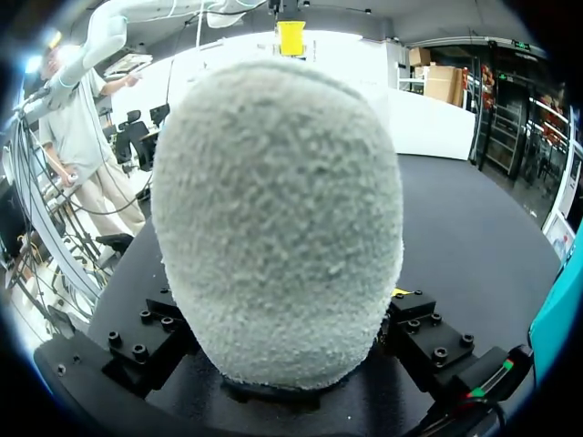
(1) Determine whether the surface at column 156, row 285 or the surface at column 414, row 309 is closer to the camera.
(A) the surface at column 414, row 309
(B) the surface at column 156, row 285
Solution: (A) the surface at column 414, row 309
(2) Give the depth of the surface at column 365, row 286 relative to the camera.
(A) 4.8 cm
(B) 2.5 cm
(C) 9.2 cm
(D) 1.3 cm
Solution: (A) 4.8 cm
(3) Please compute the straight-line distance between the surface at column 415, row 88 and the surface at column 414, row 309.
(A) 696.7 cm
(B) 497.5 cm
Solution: (B) 497.5 cm
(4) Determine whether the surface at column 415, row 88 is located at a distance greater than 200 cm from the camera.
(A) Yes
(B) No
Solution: (A) Yes
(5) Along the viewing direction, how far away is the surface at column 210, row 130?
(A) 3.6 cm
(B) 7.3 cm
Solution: (A) 3.6 cm
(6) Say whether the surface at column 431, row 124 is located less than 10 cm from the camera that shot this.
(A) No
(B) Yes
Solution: (A) No
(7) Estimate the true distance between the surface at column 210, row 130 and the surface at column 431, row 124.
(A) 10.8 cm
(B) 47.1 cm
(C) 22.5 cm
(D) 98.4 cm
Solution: (B) 47.1 cm
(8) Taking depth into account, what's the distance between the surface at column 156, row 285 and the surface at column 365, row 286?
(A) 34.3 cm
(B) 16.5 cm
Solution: (B) 16.5 cm
